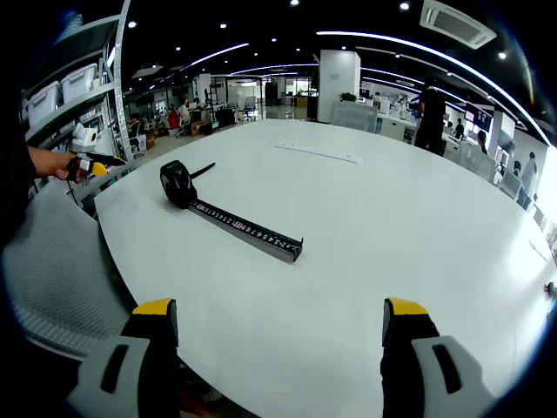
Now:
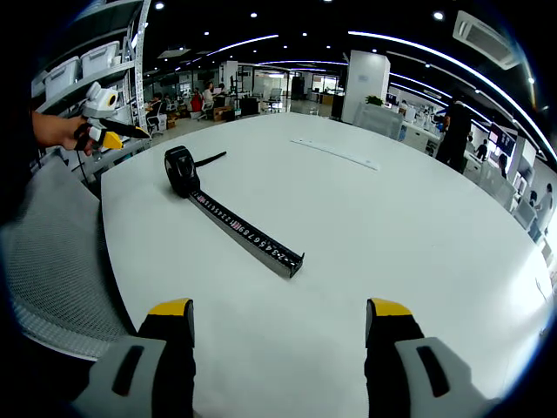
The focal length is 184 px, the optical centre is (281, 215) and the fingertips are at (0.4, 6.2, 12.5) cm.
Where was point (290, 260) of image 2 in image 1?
[292, 246]
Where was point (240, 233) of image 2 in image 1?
[243, 231]
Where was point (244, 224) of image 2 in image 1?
[245, 222]
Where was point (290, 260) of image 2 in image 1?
[291, 246]
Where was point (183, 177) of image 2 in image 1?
[181, 189]
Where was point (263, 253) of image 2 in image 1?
[266, 245]
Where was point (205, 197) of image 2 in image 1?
[204, 204]
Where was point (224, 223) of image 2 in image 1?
[226, 224]
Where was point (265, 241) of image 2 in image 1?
[267, 234]
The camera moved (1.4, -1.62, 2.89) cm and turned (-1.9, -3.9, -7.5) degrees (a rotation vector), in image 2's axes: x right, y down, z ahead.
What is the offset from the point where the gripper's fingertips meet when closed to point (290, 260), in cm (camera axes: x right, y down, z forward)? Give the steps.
Same point in image 1: (292, 246)
Lens distortion: small
Corrected for the turn = (292, 246) rotated by (1.9, 3.9, 7.5) degrees = (301, 242)
Parallax in y = 242 - 260 = -18 px
Pixels from centre = 242 - 215 = 27 px
Depth = (focal length · move down - pixels from centre · move ahead) / parallax = (184 · (-1.62) - 27 · 2.89) / (-18) = (-298.08 - 78.03) / (-18) = -376.11 / (-18) = 20.9 cm
Right of the camera = (x - centre x) · depth / focal length = (290 - 281) · 20.9 / 184 = 1.0 cm
Down from the camera = (y - centre y) · depth / focal length = (260 - 215) · 20.9 / 184 = 5.1 cm
From the fingertips = (right, down, depth) - fingertips = (1.0, 5.1, 20.9) - (0.4, 6.2, 12.5) = (0.6, -1.1, 8.4) cm
Between the fingers? no
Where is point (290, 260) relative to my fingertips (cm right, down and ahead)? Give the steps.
Same point in image 1: (291, 246)
Lens distortion: too large to triangulate
Depth by eye ≈ 20.2 cm
Right of the camera ≈ 0.9 cm
Down from the camera ≈ 5.1 cm
From the fingertips = (right, down, depth) - fingertips = (0.9, 5.1, 20.2) - (0.4, 6.2, 12.5) = (0.5, -1.1, 7.7) cm
Between the fingers? no
